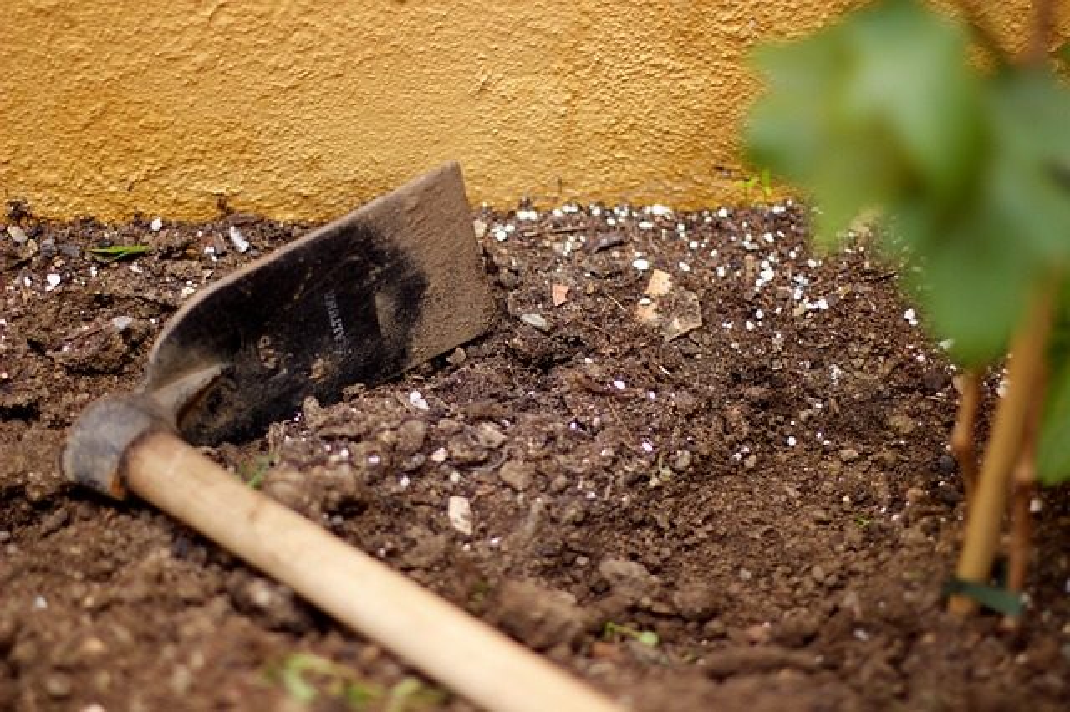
Query: How far off is the metal shovel blade from whoever took this picture?
1. 0.61 m
2. 0.29 m
3. 1.27 m
Result: 3
Query: At what distance from the camera does the thin brown stick @ x=1005, y=450 appear?
1. 1.04 m
2. 1.86 m
3. 0.58 m
4. 0.32 m
Result: 1
Query: How far into the scene is the surface at x=485, y=350, counting from the camera?
1. 2.52 m
2. 1.33 m
3. 4.75 m
Result: 2
Query: What is the Euclidean distance between the metal shovel blade @ x=326, y=315 and the thin brown stick @ x=1005, y=450?
1. 0.28 m
2. 0.44 m
3. 0.70 m
4. 1.12 m
Result: 2
Query: camera to the surface at x=241, y=172 distance pls
1. 1.37 m
2. 0.94 m
3. 1.98 m
4. 2.86 m
Result: 1
Query: how far between the surface at x=423, y=19 and the surface at x=622, y=106
1. 0.51 m
2. 0.15 m
3. 0.08 m
4. 0.28 m
Result: 2
Query: Checking: how far is the surface at x=423, y=19 from my camera right now?
1. 2.07 m
2. 1.32 m
Result: 2
